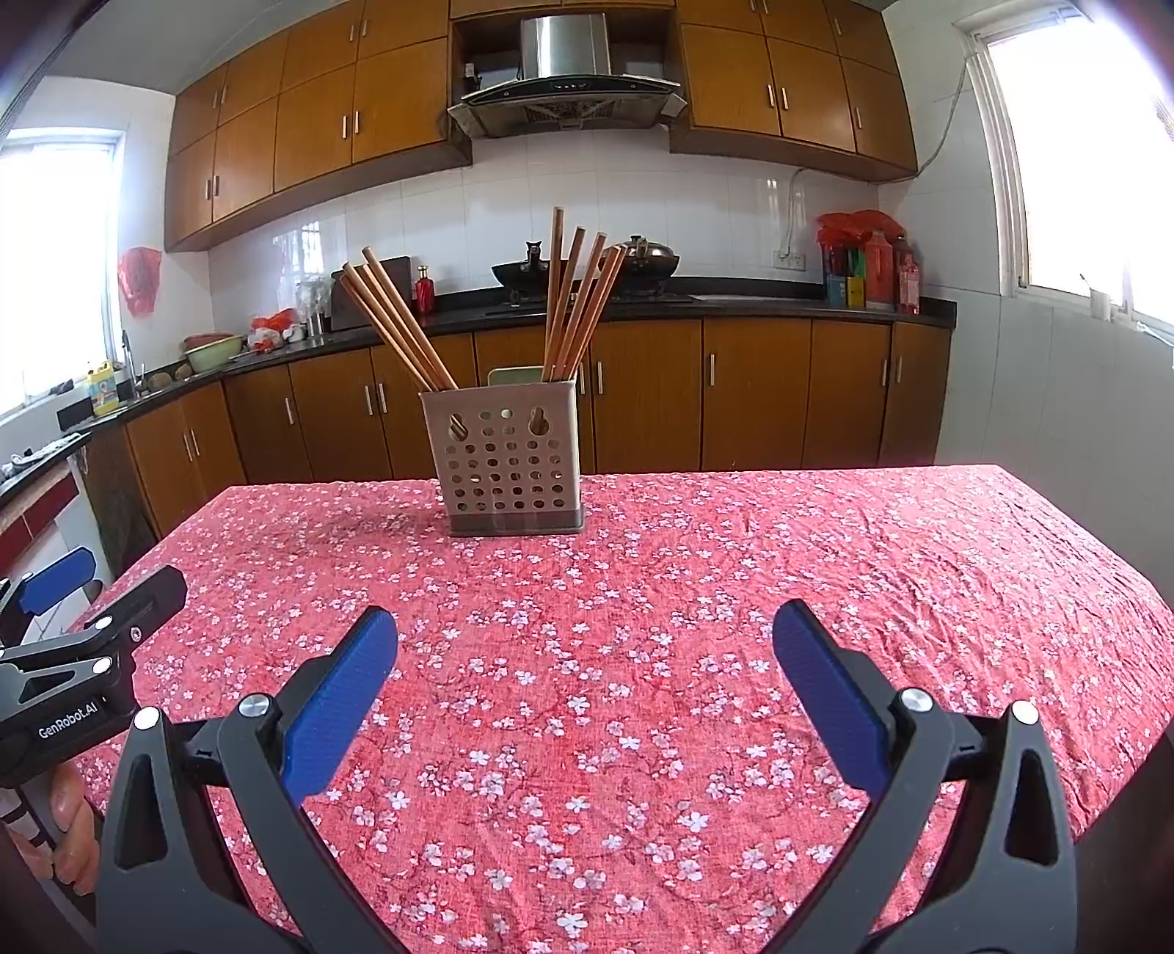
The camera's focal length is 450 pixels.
Euclidean distance the perforated grey holder seen at [507, 481] to the pale wooden chopstick seen at [417, 336] ... 147 mm
the perforated grey holder width across ... 127 mm
depth to the perforated grey holder ... 393 mm
the pale wooden chopstick seen at [417, 336] z-depth ... 318 mm
